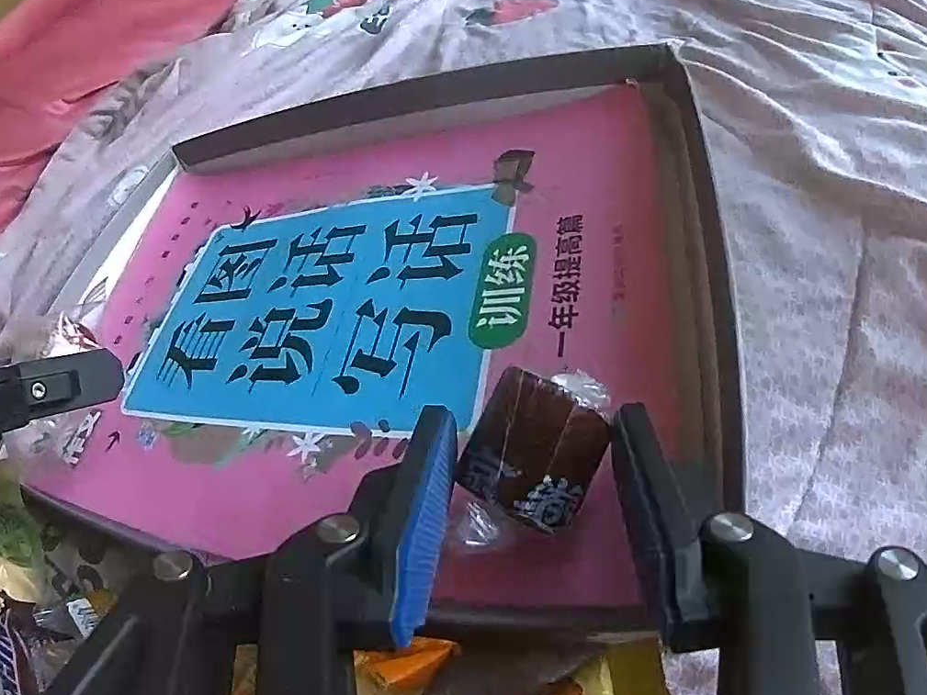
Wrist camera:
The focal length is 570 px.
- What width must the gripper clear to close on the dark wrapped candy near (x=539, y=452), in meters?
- 0.027 m
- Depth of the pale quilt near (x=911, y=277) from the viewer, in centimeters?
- 15.0 cm
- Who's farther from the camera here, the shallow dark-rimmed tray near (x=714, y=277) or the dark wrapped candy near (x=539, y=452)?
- The shallow dark-rimmed tray
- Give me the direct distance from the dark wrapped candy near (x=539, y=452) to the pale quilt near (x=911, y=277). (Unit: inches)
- 5.1 in
